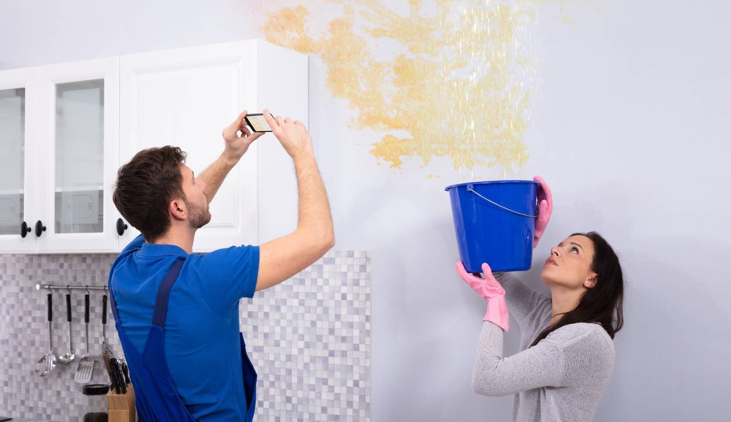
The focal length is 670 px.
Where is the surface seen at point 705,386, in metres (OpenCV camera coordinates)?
(0.97, 0.50, 1.91)

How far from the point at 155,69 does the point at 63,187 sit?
58cm

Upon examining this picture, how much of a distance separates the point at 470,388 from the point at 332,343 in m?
0.50

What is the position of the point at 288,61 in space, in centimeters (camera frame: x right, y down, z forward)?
(-26, -51, 229)

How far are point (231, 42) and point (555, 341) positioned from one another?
140 cm

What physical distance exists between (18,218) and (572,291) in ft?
6.64

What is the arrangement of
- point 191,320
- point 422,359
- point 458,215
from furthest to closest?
1. point 422,359
2. point 458,215
3. point 191,320

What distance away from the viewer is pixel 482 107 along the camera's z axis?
2174 millimetres

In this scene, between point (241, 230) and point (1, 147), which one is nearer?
point (241, 230)

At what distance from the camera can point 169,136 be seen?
7.45 ft

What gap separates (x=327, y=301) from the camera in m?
2.36

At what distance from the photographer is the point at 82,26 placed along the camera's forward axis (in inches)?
112

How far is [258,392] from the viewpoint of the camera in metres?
2.46

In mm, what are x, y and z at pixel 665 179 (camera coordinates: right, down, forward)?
(879, -92, 1952)

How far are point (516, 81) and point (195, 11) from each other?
131 cm

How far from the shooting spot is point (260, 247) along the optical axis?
1579mm

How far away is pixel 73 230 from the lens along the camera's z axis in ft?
7.93

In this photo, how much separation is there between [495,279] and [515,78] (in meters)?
0.68

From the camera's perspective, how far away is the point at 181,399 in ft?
5.35

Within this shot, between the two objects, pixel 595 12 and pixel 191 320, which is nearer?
pixel 191 320

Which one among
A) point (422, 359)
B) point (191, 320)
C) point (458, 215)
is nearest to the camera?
point (191, 320)

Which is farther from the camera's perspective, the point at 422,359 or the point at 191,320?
the point at 422,359

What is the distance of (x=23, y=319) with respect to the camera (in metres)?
2.89
